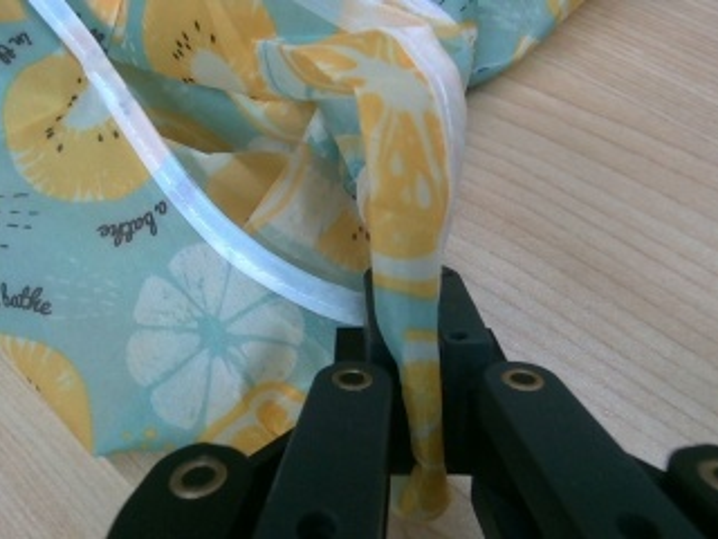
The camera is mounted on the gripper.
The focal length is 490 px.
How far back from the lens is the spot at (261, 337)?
The distance from the camera to the spot at (261, 337) is 0.103 m.
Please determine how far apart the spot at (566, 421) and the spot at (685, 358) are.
The distance separating the spot at (566, 421) and the spot at (685, 358) is roughly 0.077 m.
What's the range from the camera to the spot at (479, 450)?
Measured from the camera, the spot at (479, 450) is 0.076 m away.
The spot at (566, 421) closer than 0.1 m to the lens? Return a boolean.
True
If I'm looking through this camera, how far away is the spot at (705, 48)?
Along the camera's viewing axis, the spot at (705, 48) is 0.150 m out.
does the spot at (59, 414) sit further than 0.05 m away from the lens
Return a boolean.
True
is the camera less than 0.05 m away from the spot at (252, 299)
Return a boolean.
False
